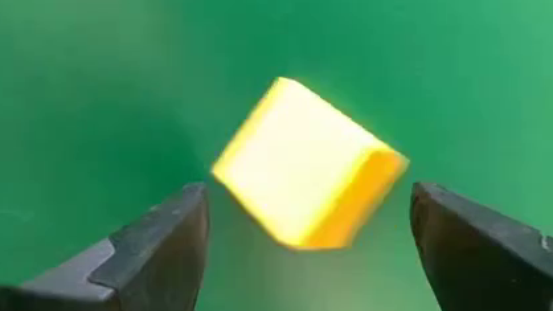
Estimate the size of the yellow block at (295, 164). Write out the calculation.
True span ≈ 4.3 cm
Edges: (242, 125), (367, 218)
Apparent span = √((367 - 242)² + (218 - 125)²) = 156 px
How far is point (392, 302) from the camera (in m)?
0.13
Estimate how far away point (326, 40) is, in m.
0.11
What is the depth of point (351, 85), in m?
0.11
